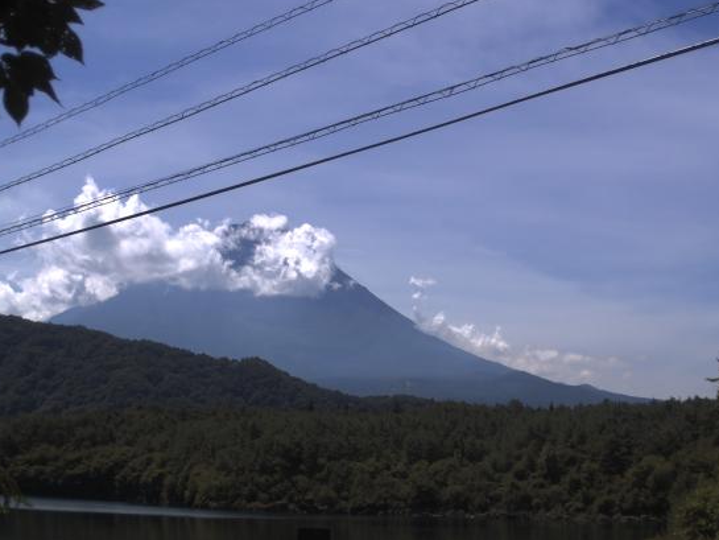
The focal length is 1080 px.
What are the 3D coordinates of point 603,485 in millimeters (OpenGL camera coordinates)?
(17043, -15017, -75439)

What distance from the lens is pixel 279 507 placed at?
7761 centimetres

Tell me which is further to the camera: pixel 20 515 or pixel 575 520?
pixel 575 520

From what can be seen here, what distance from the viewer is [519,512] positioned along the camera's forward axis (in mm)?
77121

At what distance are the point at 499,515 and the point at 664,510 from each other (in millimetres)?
12449

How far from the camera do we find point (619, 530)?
6425 cm

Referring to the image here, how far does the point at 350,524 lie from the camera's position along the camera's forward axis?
198ft

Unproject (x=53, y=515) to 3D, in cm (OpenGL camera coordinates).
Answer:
(-1720, -1379, -6070)

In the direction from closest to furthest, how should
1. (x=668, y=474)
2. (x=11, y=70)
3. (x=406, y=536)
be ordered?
1. (x=11, y=70)
2. (x=406, y=536)
3. (x=668, y=474)

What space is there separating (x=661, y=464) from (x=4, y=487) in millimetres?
56992

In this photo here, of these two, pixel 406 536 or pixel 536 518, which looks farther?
pixel 536 518

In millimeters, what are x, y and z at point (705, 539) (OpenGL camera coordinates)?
(7469, -5816, -23345)

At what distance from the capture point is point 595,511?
73125mm

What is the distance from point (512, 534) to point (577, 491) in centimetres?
1963

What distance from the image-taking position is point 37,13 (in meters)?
3.63

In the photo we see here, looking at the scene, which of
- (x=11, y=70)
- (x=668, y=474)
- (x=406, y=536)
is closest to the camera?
(x=11, y=70)

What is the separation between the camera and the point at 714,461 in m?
29.4

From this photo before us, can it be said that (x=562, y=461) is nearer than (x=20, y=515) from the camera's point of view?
No

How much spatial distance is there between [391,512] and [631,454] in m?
17.5

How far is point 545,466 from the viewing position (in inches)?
3145

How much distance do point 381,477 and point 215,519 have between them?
19.3 meters

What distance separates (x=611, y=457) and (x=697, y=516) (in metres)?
54.5

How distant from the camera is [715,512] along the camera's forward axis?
77.9 feet
